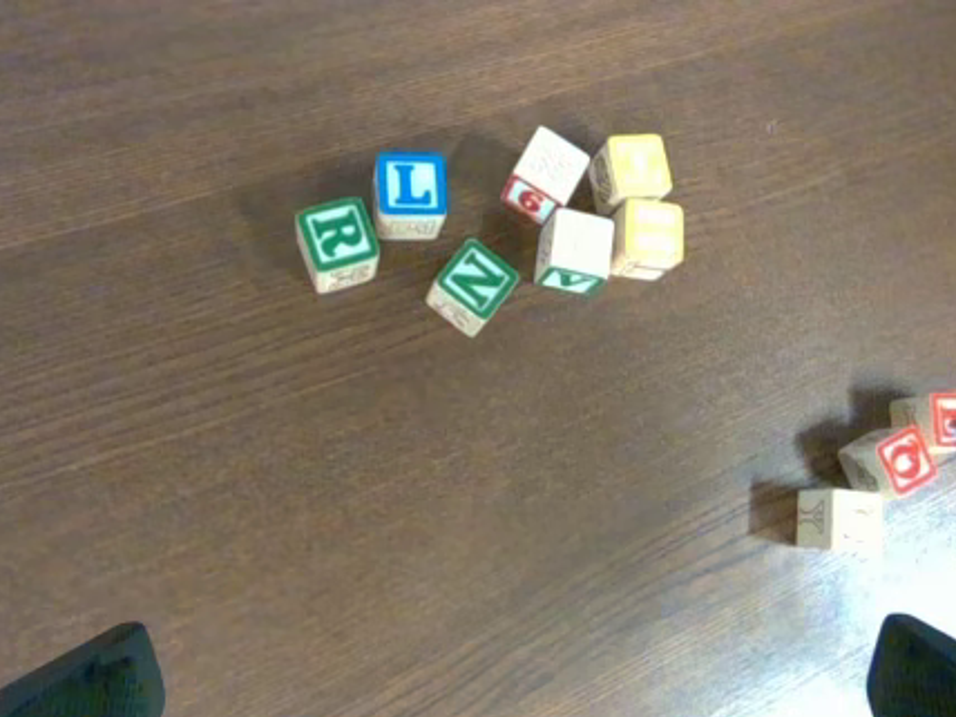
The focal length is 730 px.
Compute the lateral displacement of the blue-faced cube at pixel column 412, row 182 from the center of the fingertips.
Around 1.9 inches to the left.
Compute the lateral displacement of the neighbour cube at pixel column 476, row 280 from the center of the fingertips.
Around 0.8 inches to the left.
From the camera, how far is the neighbour cube at pixel column 476, row 280?
Approximately 13.1 inches.
Does the TCP fall short of the blue-faced cube at pixel column 412, row 182 after 5 inches along its heading? Write 1 for yes and 0 for no.
1
